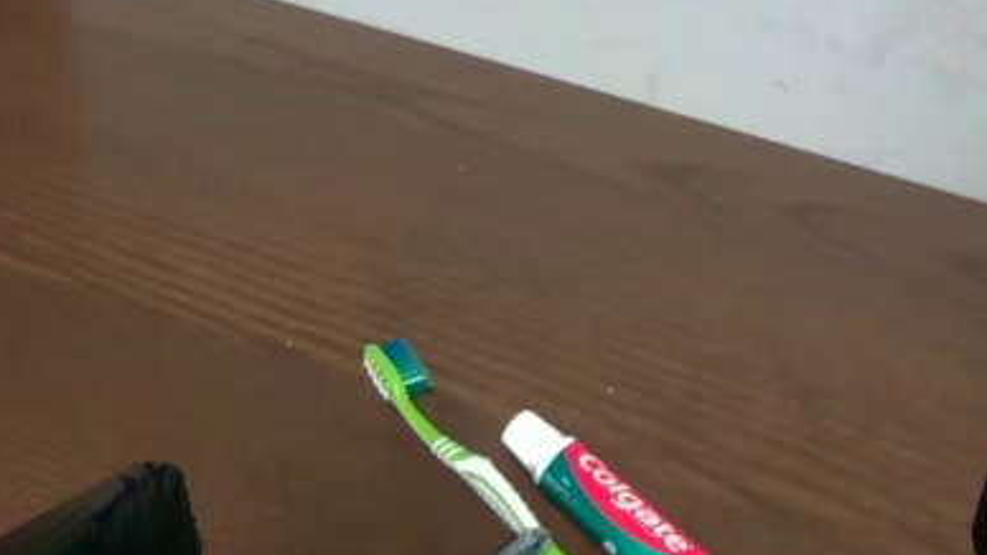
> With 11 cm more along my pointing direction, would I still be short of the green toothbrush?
Yes.
